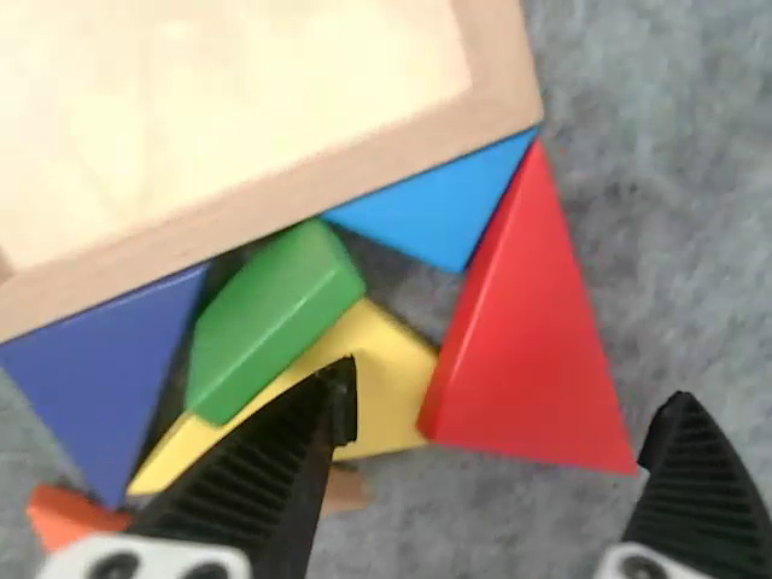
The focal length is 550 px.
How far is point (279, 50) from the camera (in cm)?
10.0
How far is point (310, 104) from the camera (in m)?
0.105
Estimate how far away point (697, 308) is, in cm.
14.9
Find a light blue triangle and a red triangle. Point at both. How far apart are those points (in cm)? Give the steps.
Light blue triangle: at (437, 214), depth ≈ 11.8 cm
Red triangle: at (525, 327), depth ≈ 12.2 cm
Difference across the image ≈ 3.2 cm
Depth difference = 12.2 − 11.8 = 0.4 cm
Distance = √(difference across the image² + depth difference²) = √(3.2² + 0.4²) = 3.2 cm
